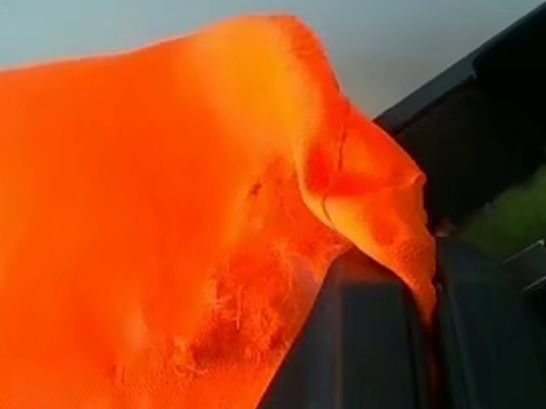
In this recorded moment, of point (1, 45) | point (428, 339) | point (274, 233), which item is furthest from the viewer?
point (1, 45)

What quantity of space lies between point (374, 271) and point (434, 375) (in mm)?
14

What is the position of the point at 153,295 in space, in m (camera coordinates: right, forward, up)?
(-0.015, 0.106, -0.012)

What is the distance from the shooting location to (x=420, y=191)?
0.09m

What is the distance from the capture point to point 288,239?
10.3 cm

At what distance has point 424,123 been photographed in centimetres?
12.4

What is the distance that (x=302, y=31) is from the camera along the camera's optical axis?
11.6 centimetres

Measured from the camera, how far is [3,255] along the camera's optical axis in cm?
12.0

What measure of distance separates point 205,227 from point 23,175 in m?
0.04

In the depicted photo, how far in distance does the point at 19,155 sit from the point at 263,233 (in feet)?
0.16

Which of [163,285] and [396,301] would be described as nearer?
[396,301]

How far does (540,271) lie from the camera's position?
100 millimetres

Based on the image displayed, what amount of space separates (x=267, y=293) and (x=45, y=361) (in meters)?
0.03

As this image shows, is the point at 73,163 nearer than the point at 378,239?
No

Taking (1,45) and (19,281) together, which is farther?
(1,45)

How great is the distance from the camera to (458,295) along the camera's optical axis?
7.6cm

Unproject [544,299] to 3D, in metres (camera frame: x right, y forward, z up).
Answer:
(0.034, 0.098, -0.012)

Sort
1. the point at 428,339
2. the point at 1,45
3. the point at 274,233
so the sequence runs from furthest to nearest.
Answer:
the point at 1,45 → the point at 274,233 → the point at 428,339

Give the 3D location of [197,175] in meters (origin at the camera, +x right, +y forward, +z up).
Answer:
(-0.010, 0.114, 0.004)

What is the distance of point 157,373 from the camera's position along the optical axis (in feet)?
0.33

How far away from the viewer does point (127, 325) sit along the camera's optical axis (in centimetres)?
10.5

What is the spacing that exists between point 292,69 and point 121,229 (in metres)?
0.03
